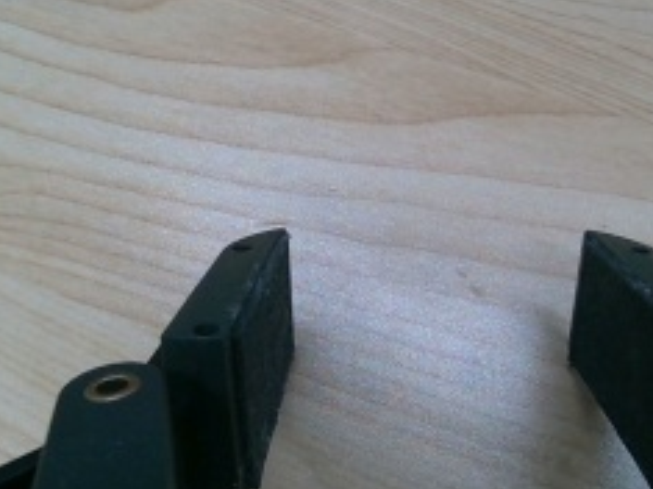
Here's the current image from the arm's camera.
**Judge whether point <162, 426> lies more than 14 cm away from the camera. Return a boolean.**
False

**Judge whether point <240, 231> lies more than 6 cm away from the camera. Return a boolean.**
True

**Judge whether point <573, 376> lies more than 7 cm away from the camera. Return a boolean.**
True

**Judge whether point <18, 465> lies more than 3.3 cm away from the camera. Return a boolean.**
True

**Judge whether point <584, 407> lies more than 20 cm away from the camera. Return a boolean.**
False

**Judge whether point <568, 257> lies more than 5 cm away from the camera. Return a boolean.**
True

